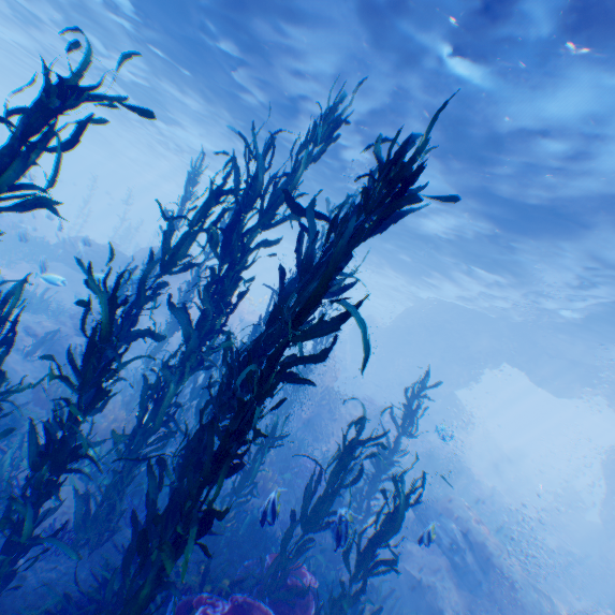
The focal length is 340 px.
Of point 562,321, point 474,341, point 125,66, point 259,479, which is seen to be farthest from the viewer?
point 474,341

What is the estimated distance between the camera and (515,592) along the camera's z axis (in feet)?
34.9

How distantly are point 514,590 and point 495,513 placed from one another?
12075 mm

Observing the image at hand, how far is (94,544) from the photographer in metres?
5.45

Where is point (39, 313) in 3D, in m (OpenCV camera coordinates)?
(-12.53, 0.31, 15.45)

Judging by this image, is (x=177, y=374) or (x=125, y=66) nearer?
(x=177, y=374)

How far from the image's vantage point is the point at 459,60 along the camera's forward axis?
8.08 meters

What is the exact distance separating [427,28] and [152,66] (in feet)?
46.7

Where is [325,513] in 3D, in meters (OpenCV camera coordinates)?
(0.29, 3.46, 5.72)

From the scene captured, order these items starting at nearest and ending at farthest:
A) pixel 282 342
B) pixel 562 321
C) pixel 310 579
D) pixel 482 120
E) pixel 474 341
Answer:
pixel 282 342 < pixel 310 579 < pixel 482 120 < pixel 562 321 < pixel 474 341

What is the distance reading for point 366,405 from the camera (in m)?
18.6

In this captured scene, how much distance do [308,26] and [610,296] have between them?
16.1 m

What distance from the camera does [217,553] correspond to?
270 inches

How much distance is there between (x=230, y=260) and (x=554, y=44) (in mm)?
7367

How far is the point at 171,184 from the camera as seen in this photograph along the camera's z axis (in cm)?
5249

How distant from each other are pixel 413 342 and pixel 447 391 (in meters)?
5.23

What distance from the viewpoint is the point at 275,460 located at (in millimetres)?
12229

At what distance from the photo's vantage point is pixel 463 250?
61.9ft

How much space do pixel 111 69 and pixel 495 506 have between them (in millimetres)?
34764

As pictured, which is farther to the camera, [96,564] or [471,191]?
[471,191]

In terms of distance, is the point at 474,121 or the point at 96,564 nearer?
the point at 96,564

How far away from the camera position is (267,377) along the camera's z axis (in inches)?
134

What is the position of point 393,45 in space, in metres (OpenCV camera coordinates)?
(2.06, -6.36, 8.56)
